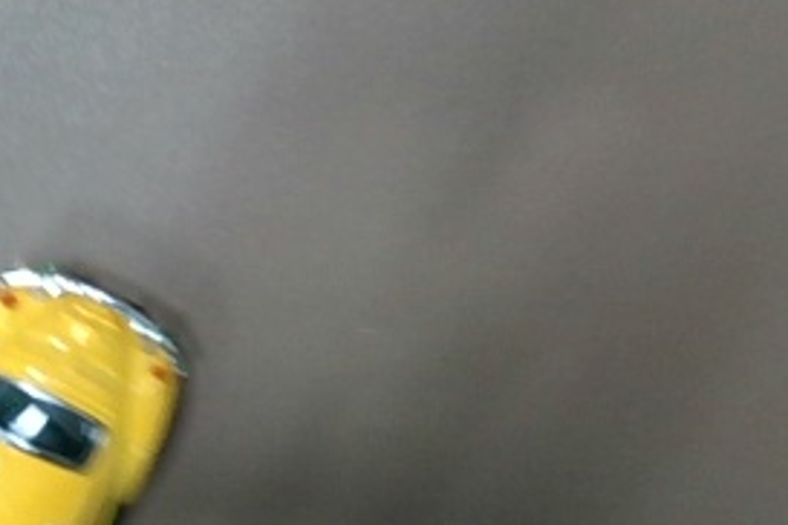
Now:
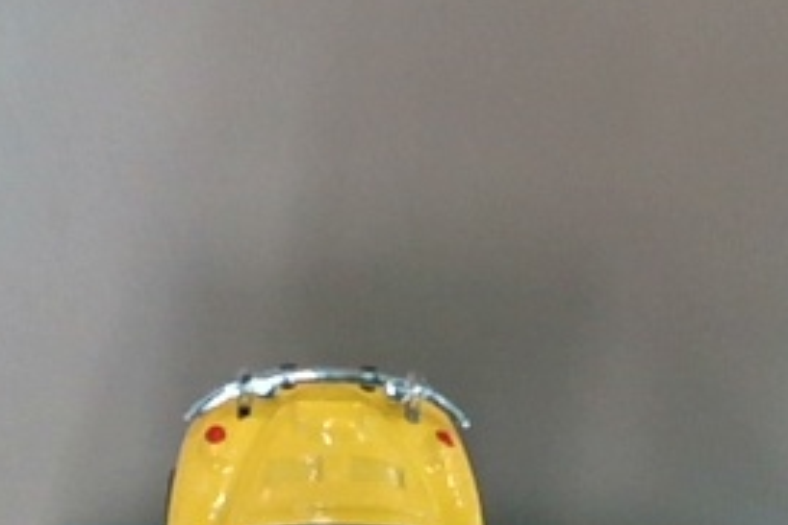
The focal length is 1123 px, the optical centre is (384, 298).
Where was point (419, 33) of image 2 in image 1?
[588, 227]
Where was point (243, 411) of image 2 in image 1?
moved
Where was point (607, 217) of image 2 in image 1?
out of view
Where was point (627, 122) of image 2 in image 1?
out of view
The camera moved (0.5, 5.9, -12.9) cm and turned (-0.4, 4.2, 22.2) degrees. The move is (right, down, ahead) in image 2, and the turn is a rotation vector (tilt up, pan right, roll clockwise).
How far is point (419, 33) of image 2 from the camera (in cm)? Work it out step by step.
In image 1: (588, 227)
Lens distortion: small
With the camera's turn undone = (588, 227) rotated by (0.4, -4.2, -22.2) degrees = (463, 164)
Parallax in y = 164 - 33 = 131 px
Pixels from centre = 164 - 298 = -134 px
Depth = (focal length * move down - pixels from centre * move ahead) / parallax = (1123 * 5.9 - (-134) * (-12.9)) / 131 = (6625.7 - 1728.6) / 131 = 4897.1 / 131 = 37.4 cm
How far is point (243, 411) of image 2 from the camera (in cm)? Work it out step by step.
In image 1: it moved, so can't triangulate
Estimated depth: about 16.4 cm
